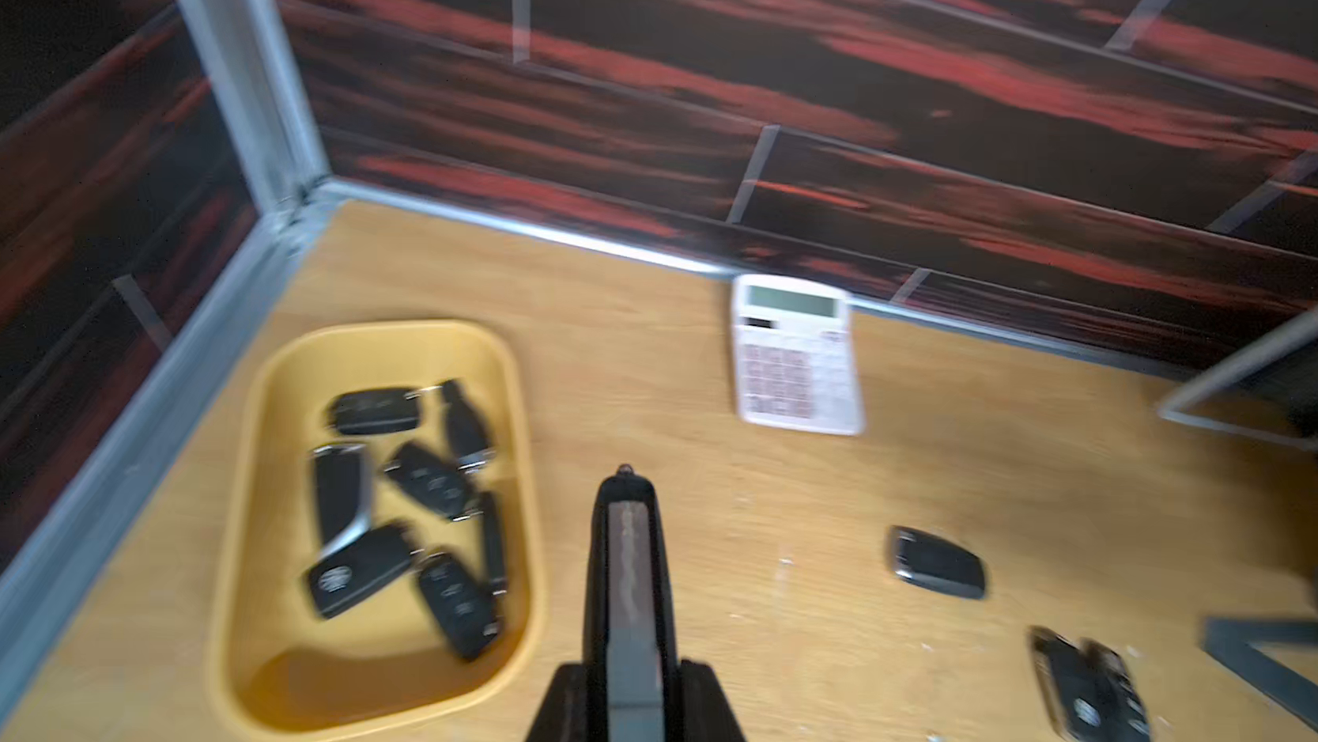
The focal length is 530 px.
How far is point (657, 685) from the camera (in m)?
0.074
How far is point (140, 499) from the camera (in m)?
0.368
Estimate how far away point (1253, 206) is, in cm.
49.7
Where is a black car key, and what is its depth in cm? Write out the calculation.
Pixel: (459, 600)
Edge pixels: (433, 553), (486, 647)
Apparent size = sqrt((486 - 433)**2 + (647 - 553)**2) = 108 px
True size ~ 6.7 cm
Distance = focal length * true size / apparent size = 530 * 6.7 / 108 = 32.9 cm
